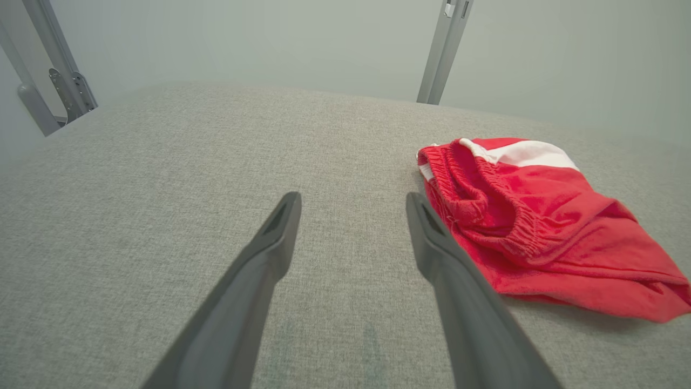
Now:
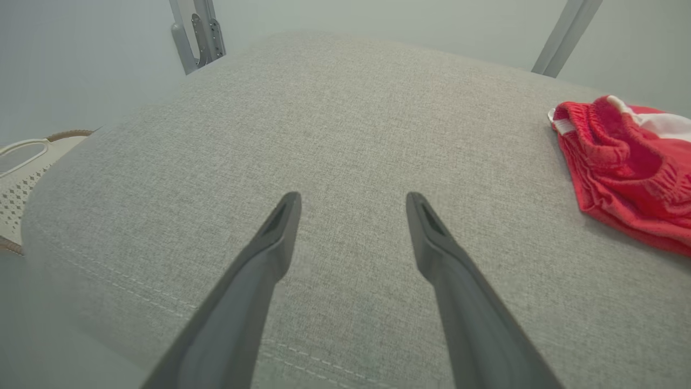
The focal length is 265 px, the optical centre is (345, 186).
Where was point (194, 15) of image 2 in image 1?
[52, 70]
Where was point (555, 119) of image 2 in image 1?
[419, 164]
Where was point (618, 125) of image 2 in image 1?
[475, 168]
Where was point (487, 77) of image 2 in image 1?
[359, 121]
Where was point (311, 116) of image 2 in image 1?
[133, 211]
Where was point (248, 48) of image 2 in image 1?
[81, 117]
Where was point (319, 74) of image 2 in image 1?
[161, 144]
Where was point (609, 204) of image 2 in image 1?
hidden
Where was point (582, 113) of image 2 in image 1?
[440, 159]
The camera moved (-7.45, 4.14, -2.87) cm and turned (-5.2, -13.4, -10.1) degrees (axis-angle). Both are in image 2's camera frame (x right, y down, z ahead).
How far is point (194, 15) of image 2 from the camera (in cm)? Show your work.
Same point in image 1: (52, 70)
Lens distortion: too large to triangulate
Depth ≈ 80.6 cm
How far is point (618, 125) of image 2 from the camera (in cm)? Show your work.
Same point in image 1: (475, 168)
Lens distortion: too large to triangulate
Depth ≈ 20.4 cm
